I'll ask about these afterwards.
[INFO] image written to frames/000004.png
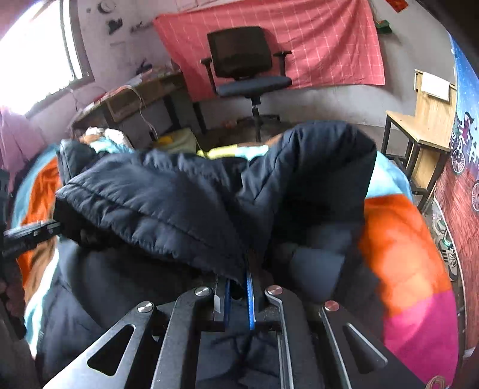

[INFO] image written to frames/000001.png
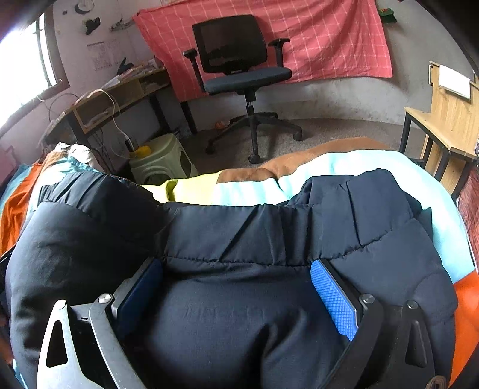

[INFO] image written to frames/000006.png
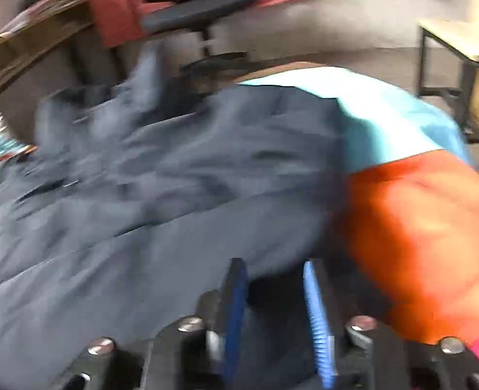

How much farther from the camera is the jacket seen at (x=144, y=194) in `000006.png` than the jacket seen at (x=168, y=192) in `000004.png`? 3.8 inches.
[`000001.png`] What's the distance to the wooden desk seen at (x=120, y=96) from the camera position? 27.3 inches.
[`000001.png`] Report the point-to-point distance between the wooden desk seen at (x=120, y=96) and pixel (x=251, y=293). 42.3 inches.
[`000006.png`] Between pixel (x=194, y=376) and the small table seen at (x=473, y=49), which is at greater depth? The small table seen at (x=473, y=49).
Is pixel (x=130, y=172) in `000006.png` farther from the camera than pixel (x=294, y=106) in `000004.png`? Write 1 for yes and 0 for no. 0
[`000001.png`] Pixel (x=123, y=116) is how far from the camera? 42.0 inches.
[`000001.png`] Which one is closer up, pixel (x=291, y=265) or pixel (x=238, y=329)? Pixel (x=238, y=329).
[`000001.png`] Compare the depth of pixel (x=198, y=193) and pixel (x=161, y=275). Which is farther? Pixel (x=198, y=193).
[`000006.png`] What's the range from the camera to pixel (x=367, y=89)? 11.7 inches.
